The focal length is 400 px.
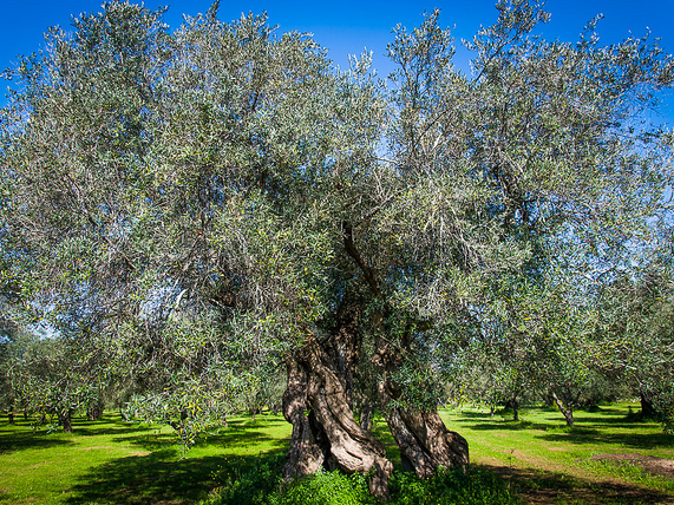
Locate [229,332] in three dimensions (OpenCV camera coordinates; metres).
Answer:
(-2.75, 2.04, 10.09)

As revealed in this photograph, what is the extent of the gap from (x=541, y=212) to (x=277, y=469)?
12.6 metres

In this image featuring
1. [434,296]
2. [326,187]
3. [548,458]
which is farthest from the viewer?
[548,458]

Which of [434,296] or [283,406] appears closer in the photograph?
[434,296]

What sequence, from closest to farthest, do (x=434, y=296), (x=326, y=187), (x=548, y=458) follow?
(x=434, y=296)
(x=326, y=187)
(x=548, y=458)

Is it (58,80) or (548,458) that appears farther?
(548,458)

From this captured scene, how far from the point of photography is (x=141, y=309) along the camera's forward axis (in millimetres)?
9739

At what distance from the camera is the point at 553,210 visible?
441 inches

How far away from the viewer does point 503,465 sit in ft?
68.3

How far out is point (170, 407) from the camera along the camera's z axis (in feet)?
28.8

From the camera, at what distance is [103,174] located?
1086cm

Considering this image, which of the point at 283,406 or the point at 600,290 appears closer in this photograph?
the point at 600,290

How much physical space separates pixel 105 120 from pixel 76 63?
2.94m

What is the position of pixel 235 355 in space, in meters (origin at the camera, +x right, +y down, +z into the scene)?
(-2.37, 2.41, 9.18)

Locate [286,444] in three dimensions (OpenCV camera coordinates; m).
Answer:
(-3.91, 14.71, 30.31)

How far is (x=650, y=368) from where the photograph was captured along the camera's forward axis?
11.0 meters

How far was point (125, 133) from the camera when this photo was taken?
11932mm

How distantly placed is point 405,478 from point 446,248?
7203 millimetres

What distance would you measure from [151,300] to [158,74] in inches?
337

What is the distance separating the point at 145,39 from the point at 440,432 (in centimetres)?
1692

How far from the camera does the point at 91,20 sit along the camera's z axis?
13237mm

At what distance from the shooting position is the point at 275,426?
167 ft

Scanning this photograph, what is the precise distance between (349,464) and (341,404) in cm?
180
